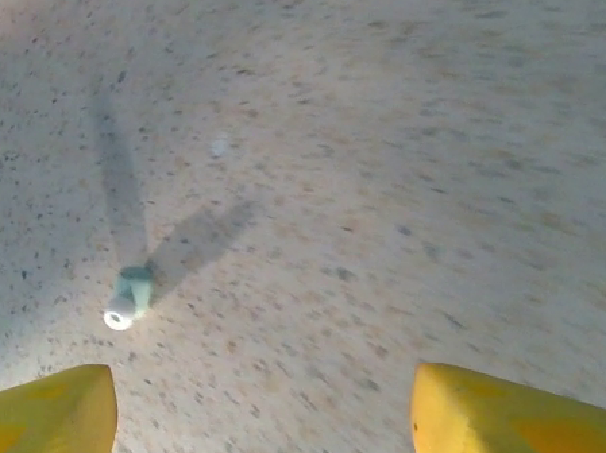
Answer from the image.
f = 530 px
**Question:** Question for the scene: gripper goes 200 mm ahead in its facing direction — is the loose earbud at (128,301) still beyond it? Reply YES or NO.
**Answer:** NO.

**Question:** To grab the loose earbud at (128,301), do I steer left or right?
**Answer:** Left.

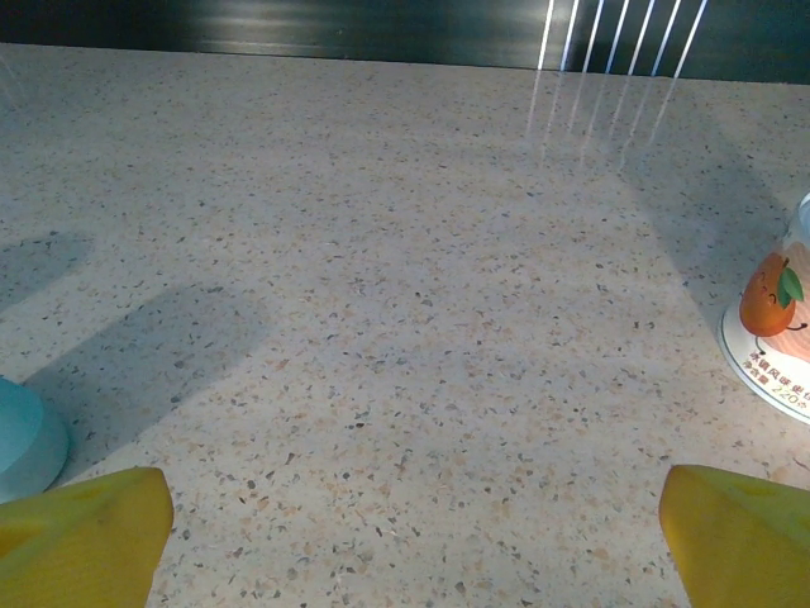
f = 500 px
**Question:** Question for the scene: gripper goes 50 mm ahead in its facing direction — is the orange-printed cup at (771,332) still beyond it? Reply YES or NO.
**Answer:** YES.

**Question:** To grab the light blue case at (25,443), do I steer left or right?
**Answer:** Left.

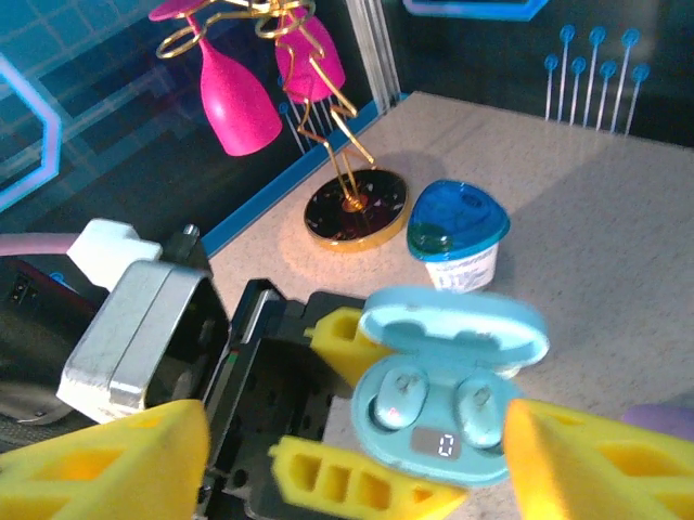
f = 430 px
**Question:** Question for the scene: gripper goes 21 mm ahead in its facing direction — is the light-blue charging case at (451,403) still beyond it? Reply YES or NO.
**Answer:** YES.

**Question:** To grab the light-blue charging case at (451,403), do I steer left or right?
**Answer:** Right.

